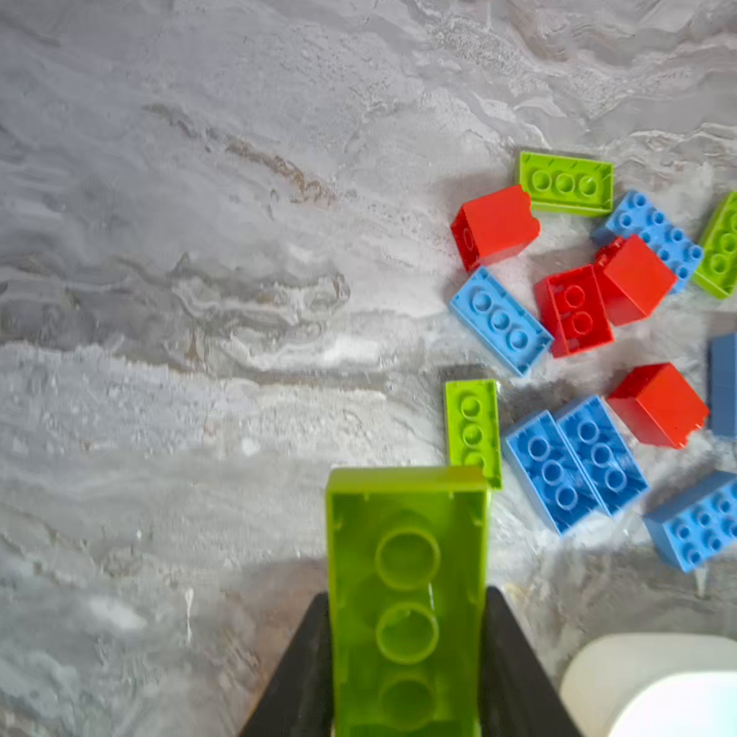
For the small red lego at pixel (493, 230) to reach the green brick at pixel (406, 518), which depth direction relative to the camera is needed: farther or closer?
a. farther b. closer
b.
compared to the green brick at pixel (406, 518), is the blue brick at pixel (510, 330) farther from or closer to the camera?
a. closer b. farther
b.
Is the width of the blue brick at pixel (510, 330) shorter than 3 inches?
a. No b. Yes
b.
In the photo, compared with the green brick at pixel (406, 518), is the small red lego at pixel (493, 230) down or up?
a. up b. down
a.
